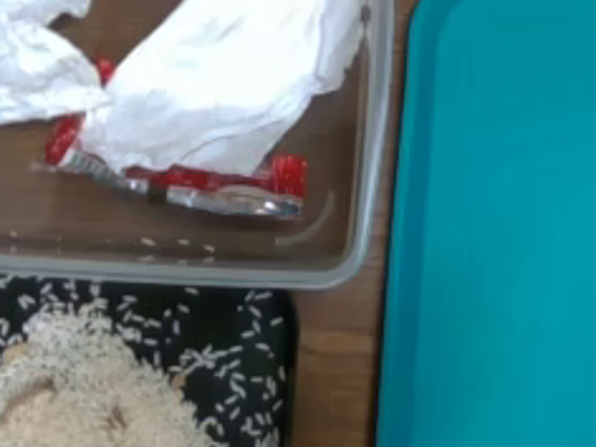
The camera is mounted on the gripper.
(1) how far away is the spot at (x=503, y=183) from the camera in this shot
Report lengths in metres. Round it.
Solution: 0.40 m.
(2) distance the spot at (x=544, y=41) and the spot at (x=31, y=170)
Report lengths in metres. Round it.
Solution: 0.27 m.
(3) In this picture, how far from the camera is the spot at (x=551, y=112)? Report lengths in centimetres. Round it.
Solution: 40 cm.
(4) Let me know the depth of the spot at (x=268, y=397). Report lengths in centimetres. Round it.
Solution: 41 cm.
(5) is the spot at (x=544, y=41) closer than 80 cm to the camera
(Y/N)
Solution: Y.
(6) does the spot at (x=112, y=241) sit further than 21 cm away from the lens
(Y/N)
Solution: Y.
